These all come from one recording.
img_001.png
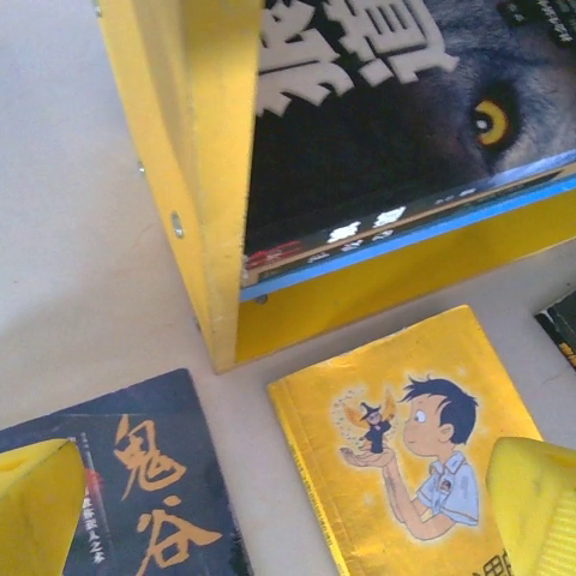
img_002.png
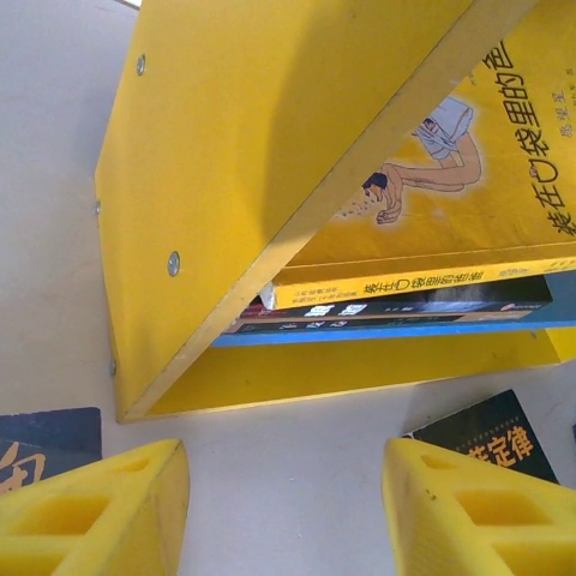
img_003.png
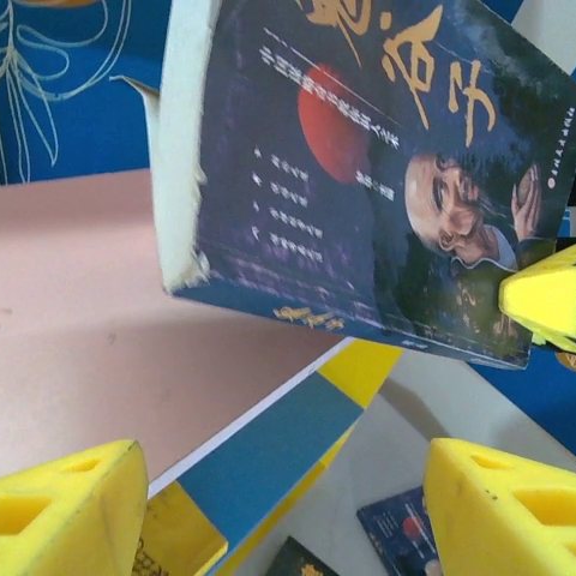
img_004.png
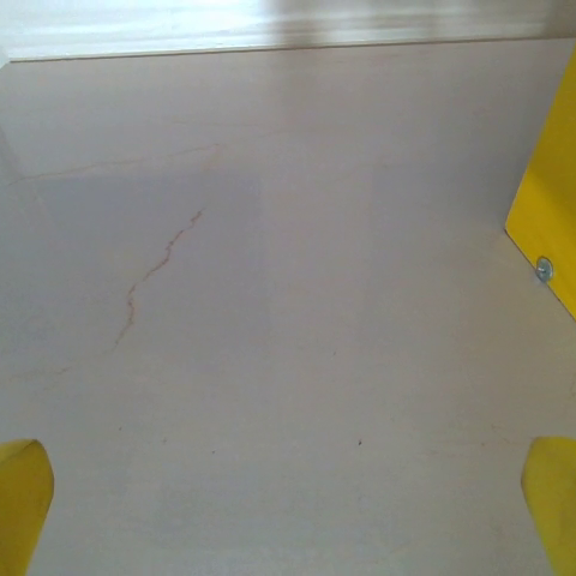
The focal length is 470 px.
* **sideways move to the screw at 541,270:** Right by 11.6 centimetres
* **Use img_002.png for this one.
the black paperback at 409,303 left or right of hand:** Right
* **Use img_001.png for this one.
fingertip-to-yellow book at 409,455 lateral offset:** Right by 7.7 centimetres
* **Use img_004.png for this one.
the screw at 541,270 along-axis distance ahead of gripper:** 12.4 centimetres
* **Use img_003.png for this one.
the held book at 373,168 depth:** 15.9 centimetres
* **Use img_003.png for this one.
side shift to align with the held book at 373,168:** Right by 3.0 centimetres
